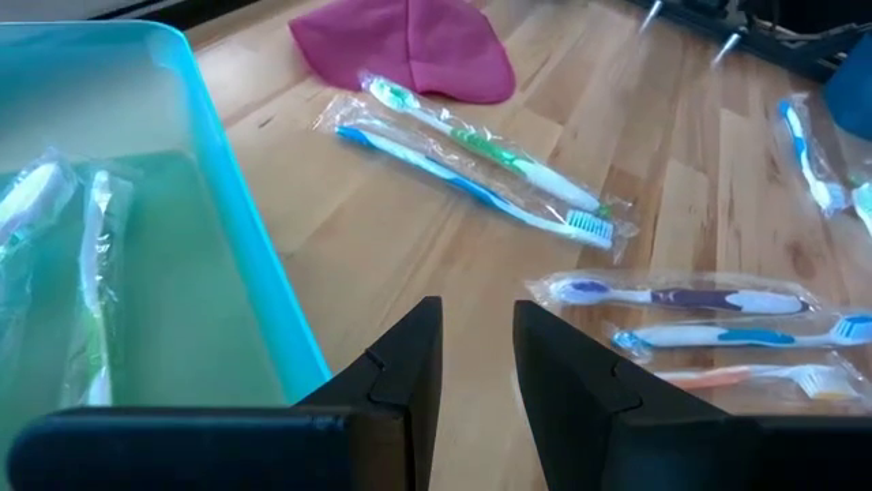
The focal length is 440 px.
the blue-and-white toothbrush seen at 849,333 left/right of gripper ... right
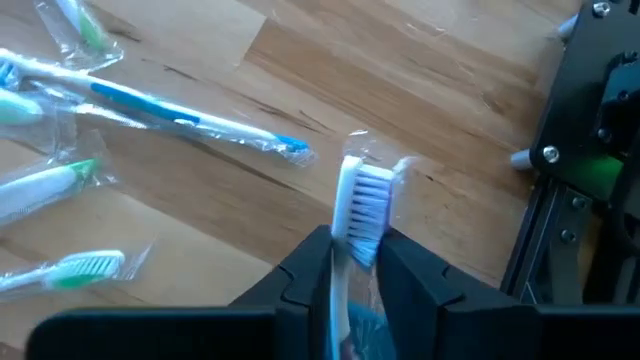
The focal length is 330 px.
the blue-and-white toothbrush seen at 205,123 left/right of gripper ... left
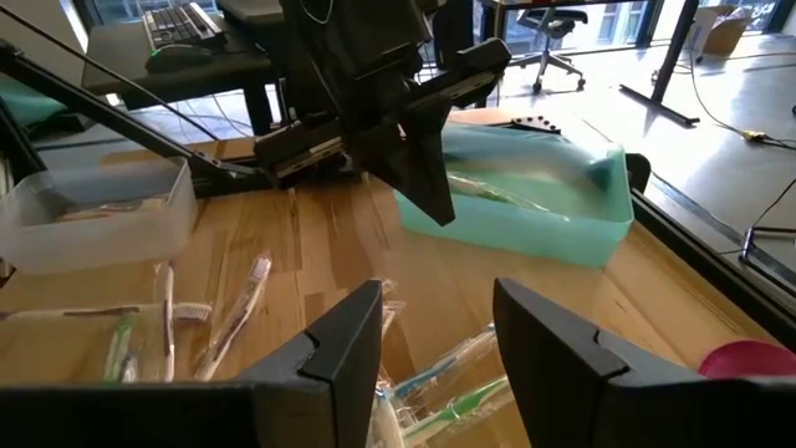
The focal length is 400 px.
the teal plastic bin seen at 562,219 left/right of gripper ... right
